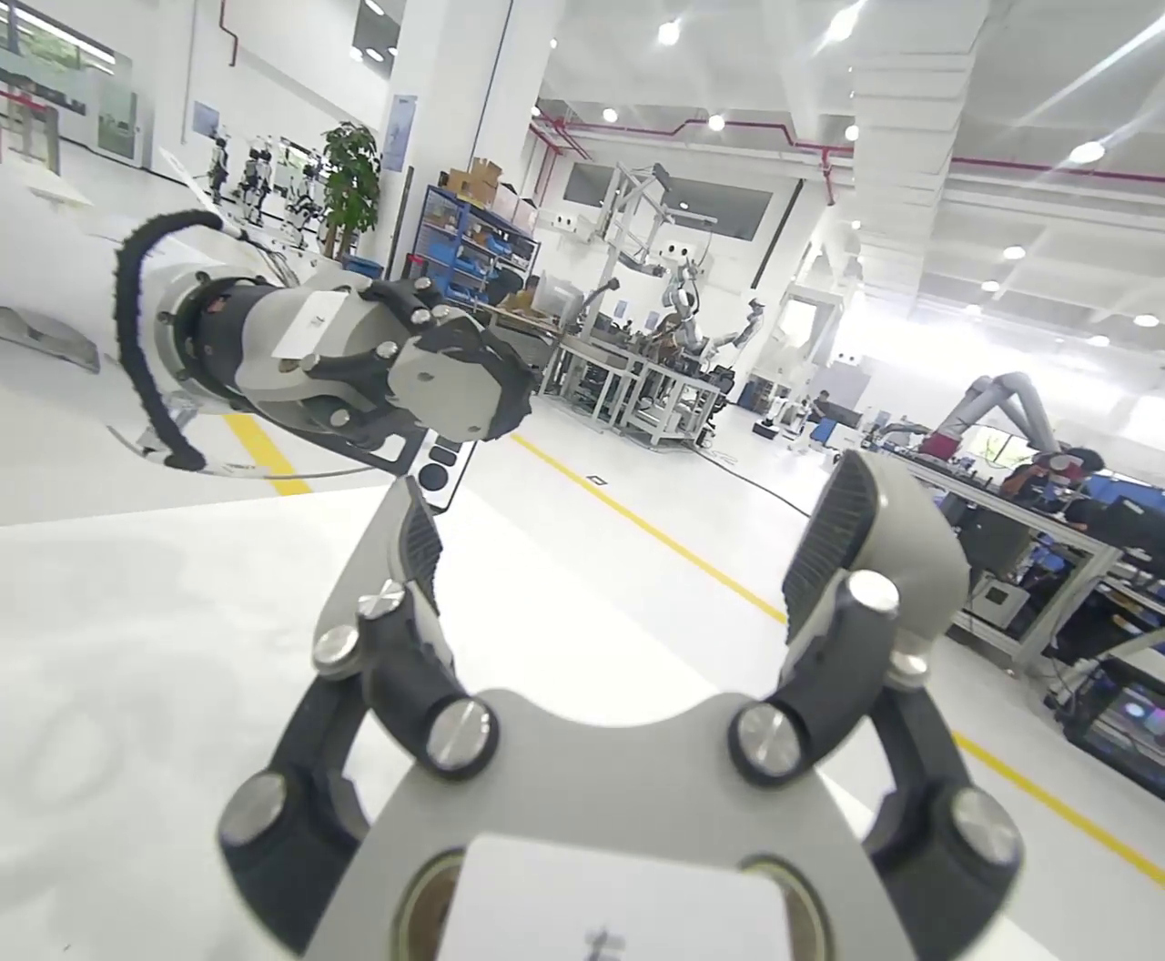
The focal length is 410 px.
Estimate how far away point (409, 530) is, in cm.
9.5
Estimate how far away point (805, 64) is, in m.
3.972
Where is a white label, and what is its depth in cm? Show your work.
Pixel: (528, 899)
Opposite edges: (454, 898), (782, 898)
Apparent size = 782 - 454 = 328 px
Actual size ≈ 3.4 cm
Distance = focal length × actual size / apparent size = 410 × 3.4 / 328 = 4.2 cm
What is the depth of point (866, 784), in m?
1.255
